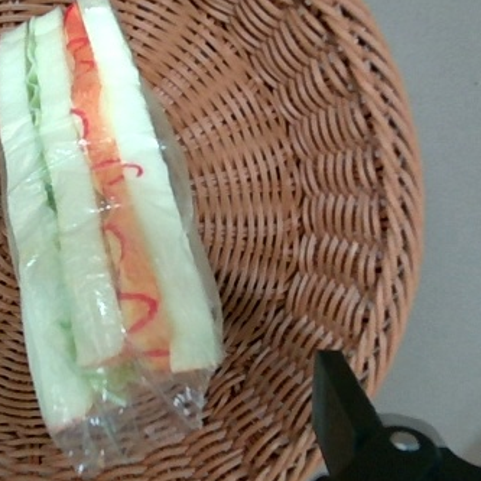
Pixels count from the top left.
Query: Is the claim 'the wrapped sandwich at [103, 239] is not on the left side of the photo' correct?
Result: no
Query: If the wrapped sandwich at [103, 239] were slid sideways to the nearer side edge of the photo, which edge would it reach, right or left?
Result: left
